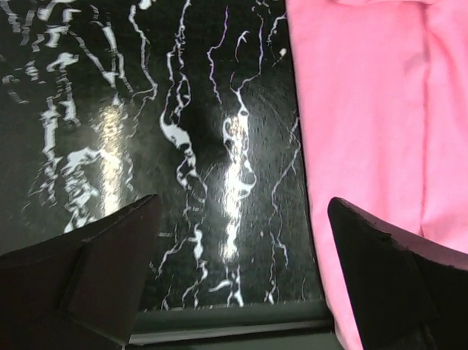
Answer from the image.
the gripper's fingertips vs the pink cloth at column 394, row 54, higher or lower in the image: Lower.
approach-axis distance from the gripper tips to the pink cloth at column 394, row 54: 19.6 cm.
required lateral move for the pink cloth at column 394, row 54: Right.
